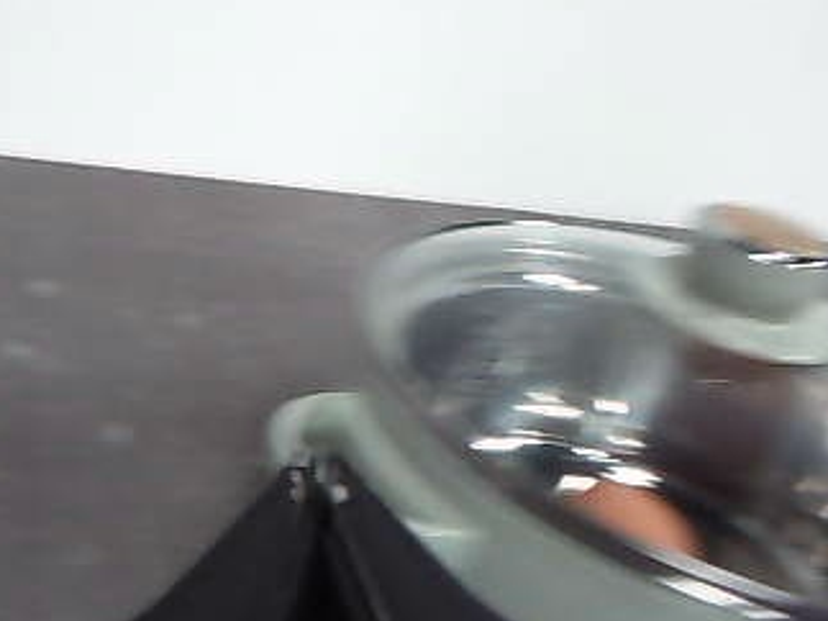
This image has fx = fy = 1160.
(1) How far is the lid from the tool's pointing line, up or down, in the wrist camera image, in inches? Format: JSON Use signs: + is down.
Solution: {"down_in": 6.7}
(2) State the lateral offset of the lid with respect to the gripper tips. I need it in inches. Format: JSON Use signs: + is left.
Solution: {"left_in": -6.8}
